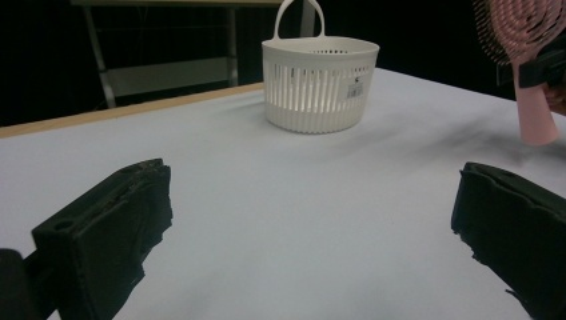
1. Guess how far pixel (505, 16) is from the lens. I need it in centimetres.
Around 25.3 cm.
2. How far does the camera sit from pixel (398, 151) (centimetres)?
Approximately 34.5 cm.
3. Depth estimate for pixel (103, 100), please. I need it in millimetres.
1590 mm from the camera.
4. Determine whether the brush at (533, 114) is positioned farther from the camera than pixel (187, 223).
yes
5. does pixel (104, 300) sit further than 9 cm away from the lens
no
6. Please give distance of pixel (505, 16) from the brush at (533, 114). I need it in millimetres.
Best guess: 105 mm.
